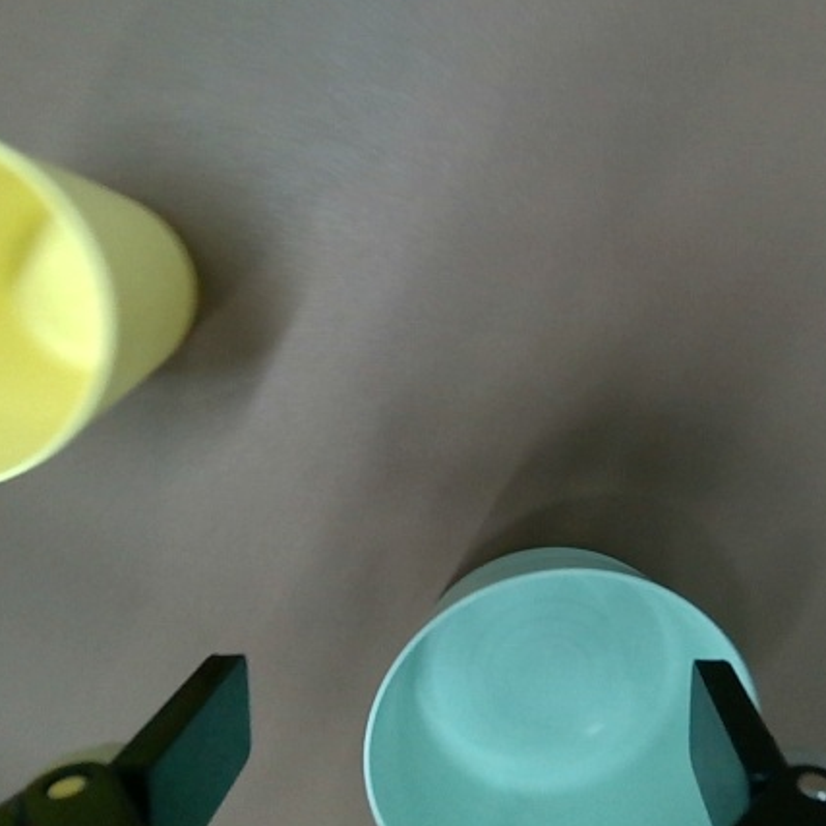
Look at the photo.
1. With sorted(objs, key=lambda o: o.x), would the bowl at <544, 710> appear before or after a detection at the image's centre column?
(1) after
(2) before
1
2. If a plan requires the yellow cup at <2, 304> to be right of the gripper in the camera view, is that requirement met?
(1) yes
(2) no
2
